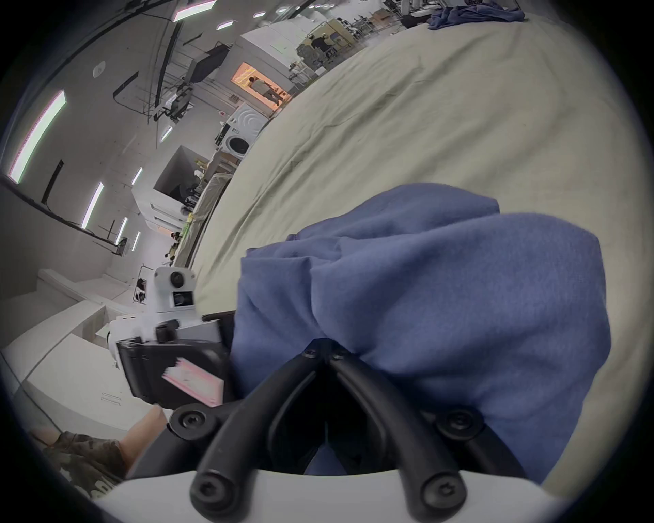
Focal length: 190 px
Operator: If I'm looking through this camera, how far away is point (408,339)?
A. 36mm B. 162mm C. 346mm D. 76mm
Robot: D
Operator: How far from the camera would you say point (206,219) is?
A. 2905mm B. 1524mm
Robot: B
Operator: Which one's nearer, point (275,395) or point (309,357)?
A. point (309,357) B. point (275,395)
Robot: B
Operator: Looking at this photo, would you say point (320,287) is nearer to the camera than point (283,202)?
A. Yes B. No
Robot: A
